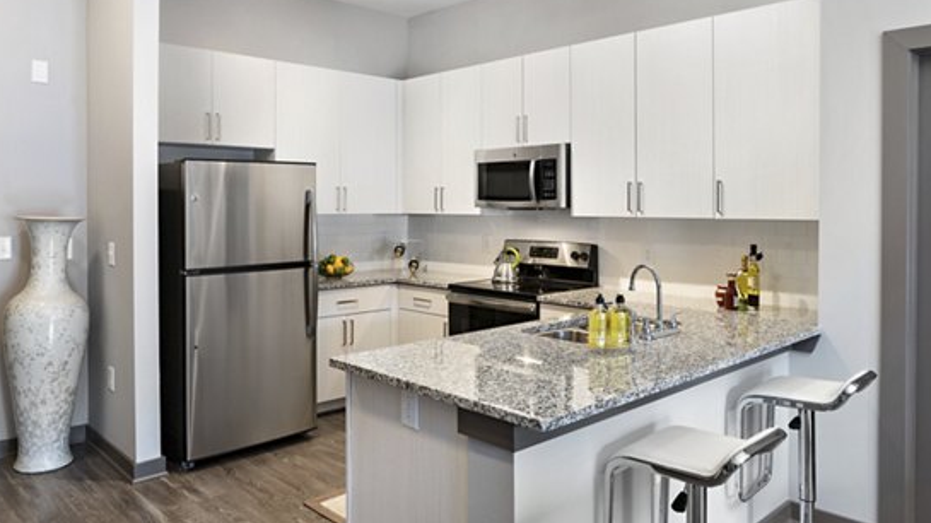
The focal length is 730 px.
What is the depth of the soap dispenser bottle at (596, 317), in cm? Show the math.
Edges: (598, 293), (597, 348)
Real size ≈ 20.0 cm
Size in the image = √((598 − 597)² + (348 − 293)²) = 55 px
Distance from the camera = focal length × real size / size in the image = 730 × 20.0 / 55 = 265.5 cm
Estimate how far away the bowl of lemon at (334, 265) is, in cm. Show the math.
Edges: (318, 267), (354, 267)
Real size ≈ 24.9 cm
Size in the image = 354 − 318 = 36 px
Distance from the camera = focal length × real size / size in the image = 730 × 24.9 / 36 = 504.9 cm
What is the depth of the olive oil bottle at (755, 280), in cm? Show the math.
Edges: (755, 243), (751, 306)
Real size ≈ 31.4 cm
Size in the image = √((755 − 751)² + (306 − 243)²) = 63 px
Distance from the camera = focal length × real size / size in the image = 730 × 31.4 / 63 = 363.8 cm
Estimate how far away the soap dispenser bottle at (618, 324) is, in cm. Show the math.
Edges: (620, 293), (618, 348)
Real size ≈ 20.0 cm
Size in the image = √((620 − 618)² + (348 − 293)²) = 55 px
Distance from the camera = focal length × real size / size in the image = 730 × 20.0 / 55 = 265.5 cm
